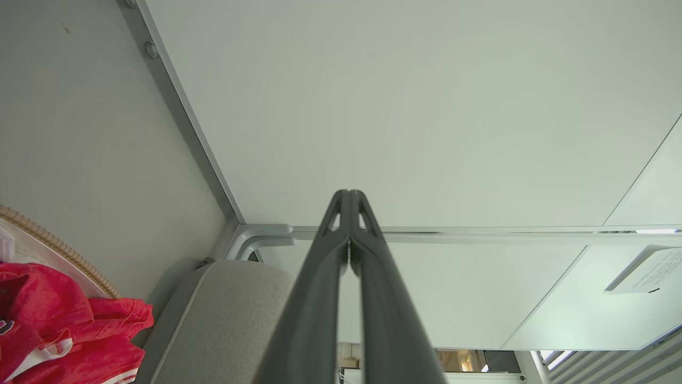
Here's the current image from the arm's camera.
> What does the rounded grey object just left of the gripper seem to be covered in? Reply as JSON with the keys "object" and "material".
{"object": "rounded grey object", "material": "fabric"}
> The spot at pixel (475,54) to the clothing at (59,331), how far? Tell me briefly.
The distance is about 0.815 metres.
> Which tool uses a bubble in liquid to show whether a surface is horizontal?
A spirit level
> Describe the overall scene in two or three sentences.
A dark gripper points into an indoor space with large, pale, flat panels separated by light-coloured framing. At the lower left, bright red and white cloth sits inside something with a tan, braided-looking rim, beside a rounded grey form. A white sheet with printing is at the right, and slatted blinds appear in the lower right corner.
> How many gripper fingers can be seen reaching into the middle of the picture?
Two fingers
